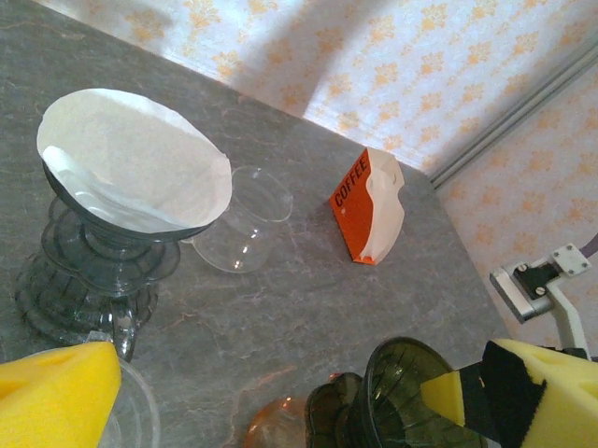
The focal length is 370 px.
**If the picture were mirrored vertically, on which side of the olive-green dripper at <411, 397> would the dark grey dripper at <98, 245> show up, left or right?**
Left

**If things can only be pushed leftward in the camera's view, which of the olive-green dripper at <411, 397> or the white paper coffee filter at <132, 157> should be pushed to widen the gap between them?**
The white paper coffee filter

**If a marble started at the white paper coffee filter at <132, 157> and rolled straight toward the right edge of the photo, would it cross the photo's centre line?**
Yes

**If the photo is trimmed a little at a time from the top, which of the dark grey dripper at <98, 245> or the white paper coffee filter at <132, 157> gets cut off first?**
The white paper coffee filter

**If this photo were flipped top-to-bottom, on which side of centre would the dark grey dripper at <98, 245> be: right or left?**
Left

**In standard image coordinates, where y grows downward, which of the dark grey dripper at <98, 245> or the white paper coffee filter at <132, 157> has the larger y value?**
The dark grey dripper

